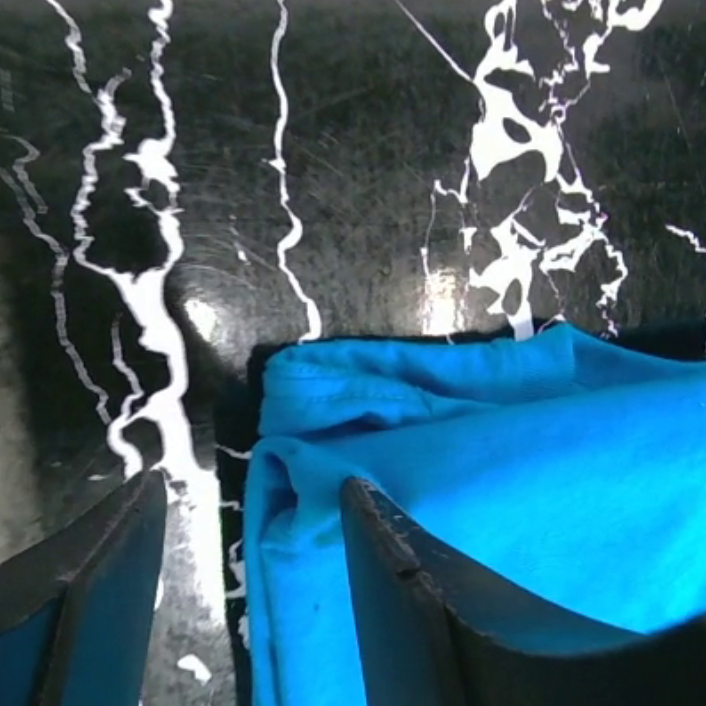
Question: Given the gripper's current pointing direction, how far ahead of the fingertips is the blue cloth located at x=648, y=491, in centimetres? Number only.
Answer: 1.5

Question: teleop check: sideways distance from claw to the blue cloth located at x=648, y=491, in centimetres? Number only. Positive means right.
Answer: 9.9

